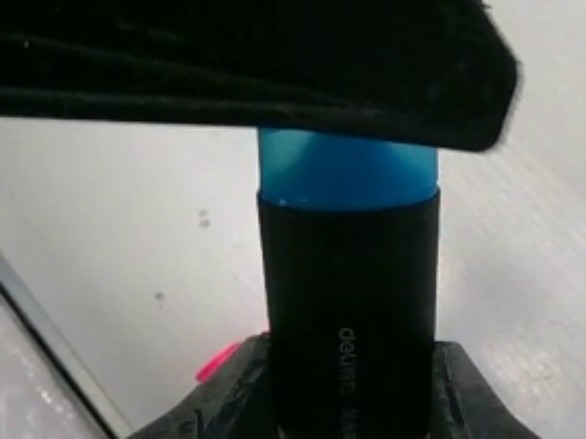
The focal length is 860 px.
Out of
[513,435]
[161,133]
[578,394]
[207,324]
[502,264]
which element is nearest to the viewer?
[513,435]

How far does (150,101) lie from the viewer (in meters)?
0.099

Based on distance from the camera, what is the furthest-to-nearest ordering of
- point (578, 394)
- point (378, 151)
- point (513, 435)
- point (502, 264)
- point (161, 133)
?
1. point (161, 133)
2. point (502, 264)
3. point (578, 394)
4. point (378, 151)
5. point (513, 435)

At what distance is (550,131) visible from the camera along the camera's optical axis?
366 mm

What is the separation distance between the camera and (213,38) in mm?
100

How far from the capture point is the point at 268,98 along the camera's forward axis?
10.3cm

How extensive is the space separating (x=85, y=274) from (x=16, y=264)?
0.121 feet

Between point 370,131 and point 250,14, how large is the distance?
0.020 meters

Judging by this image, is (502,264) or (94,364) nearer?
(502,264)

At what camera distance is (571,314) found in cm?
33.8

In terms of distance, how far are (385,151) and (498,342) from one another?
241 millimetres

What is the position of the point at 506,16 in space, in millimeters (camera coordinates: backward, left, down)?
(-391, -99, -94)

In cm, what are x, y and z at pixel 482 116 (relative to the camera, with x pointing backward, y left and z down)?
(-10.7, -2.4, -1.3)

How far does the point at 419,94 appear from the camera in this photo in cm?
10.5

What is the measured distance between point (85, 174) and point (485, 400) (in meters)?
0.339

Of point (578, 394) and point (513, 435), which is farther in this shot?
point (578, 394)

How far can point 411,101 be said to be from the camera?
0.106m

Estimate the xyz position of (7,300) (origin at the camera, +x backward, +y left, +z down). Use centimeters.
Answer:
(-41.2, 13.2, 3.8)

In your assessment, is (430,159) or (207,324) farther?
(207,324)

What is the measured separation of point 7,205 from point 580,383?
27.9 centimetres

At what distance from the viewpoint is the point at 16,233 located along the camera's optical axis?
1.380ft

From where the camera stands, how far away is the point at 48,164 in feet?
1.406
